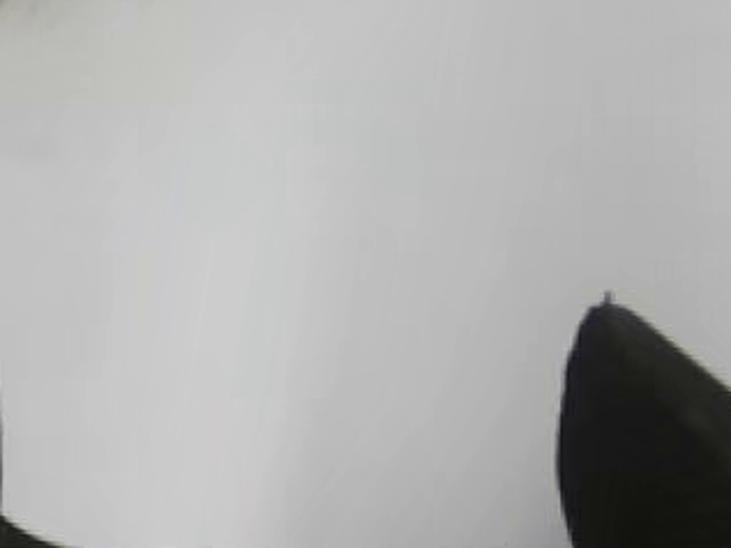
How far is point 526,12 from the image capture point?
0.34 m

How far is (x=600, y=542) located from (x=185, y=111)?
0.25 metres

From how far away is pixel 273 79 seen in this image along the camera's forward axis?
33.8 centimetres

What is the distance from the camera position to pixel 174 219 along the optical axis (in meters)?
0.32

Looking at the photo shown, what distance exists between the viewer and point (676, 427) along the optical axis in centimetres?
9.6

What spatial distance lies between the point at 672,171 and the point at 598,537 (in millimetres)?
227

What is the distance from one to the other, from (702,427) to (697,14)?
0.27 m

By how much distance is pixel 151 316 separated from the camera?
0.32m

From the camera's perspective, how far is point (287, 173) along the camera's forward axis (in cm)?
32.8

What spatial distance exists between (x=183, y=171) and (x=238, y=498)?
96 millimetres

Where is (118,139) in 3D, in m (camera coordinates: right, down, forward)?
(-0.074, -0.040, 0.333)

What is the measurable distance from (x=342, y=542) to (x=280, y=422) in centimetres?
3.4

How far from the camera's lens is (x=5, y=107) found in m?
0.34

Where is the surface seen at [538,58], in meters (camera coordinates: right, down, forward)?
(0.052, -0.064, 0.338)

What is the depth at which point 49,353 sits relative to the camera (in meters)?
0.31

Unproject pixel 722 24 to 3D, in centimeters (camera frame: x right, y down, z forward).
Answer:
(10.6, -7.4, 33.9)

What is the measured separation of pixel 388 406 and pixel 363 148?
7.6 cm

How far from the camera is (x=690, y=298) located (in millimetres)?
313
